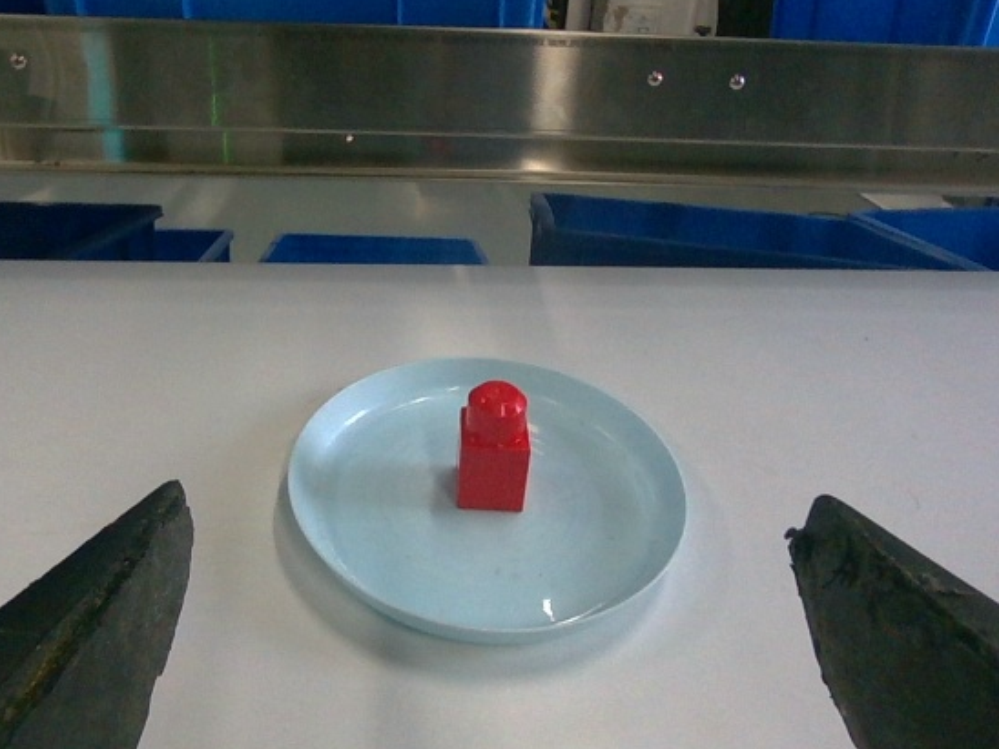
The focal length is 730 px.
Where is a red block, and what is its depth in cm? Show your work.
Location: (493, 449)
Edge pixels: (492, 508), (498, 381)
Apparent size = √((498 - 492)² + (508 - 381)²) = 127 px
Physical size ≈ 6.0 cm
Distance from the camera = focal length · physical size / apparent size = 730 · 6.0 / 127 = 34.5 cm
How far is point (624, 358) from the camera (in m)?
0.47
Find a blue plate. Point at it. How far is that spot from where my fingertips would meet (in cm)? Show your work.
Where the fingertips would meet: pixel (493, 508), depth ≈ 10.1 cm
Blue plate: pixel (381, 514), depth ≈ 33.6 cm
Forward = object depth - fingertip depth = 33.6 - 10.1 = 23.5 cm
Right of the fingertips ≈ -3.1 cm
Down from the fingertips ≈ 5.6 cm
Distance = √(forward² + right² + down²) = √(23.5² + (-3.1)² + 5.6²) = 24.4 cm
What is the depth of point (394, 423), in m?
0.39
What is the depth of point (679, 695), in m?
0.27
